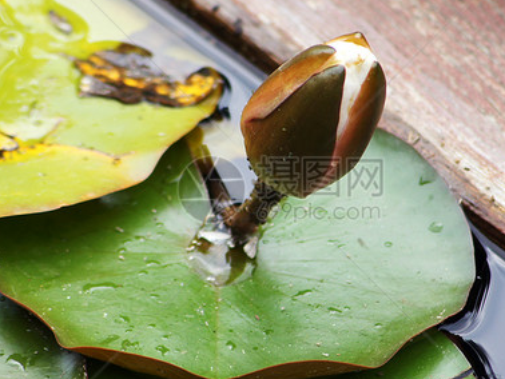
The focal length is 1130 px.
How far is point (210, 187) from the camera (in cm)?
33.8
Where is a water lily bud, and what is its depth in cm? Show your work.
Pixel: (314, 115)
Edge pixels: (265, 182), (368, 43)
Apparent span = √((368 - 265)² + (182 - 43)²) = 173 px
Actual span ≈ 4.2 cm
Distance from the camera = focal length × actual span / apparent span = 1130 × 4.2 / 173 = 27.4 cm
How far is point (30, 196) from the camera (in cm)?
29.9
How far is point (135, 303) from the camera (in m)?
0.300
